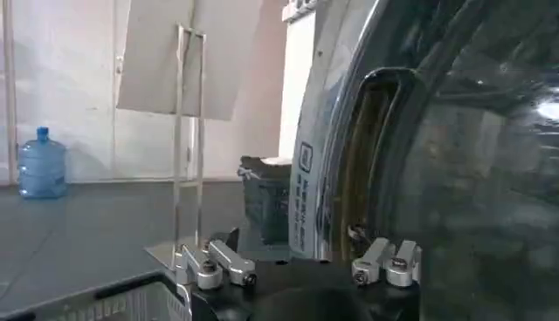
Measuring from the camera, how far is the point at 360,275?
13.9 cm
